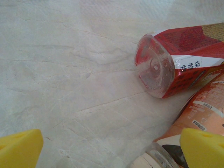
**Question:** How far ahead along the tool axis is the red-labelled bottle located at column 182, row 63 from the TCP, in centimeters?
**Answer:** Roughly 5.1 cm.

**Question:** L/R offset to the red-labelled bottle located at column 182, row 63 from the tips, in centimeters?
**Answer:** Maybe 6.5 cm to the right.

